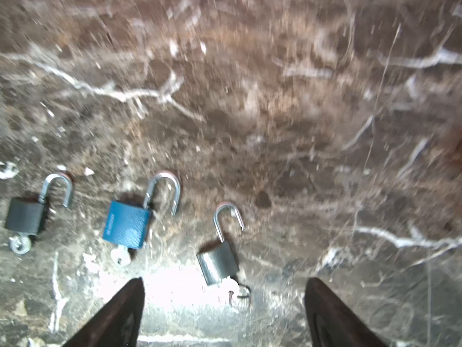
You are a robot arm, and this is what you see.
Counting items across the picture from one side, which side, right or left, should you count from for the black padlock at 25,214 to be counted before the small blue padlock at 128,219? Left.
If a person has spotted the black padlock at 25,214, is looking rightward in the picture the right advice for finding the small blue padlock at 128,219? Yes.
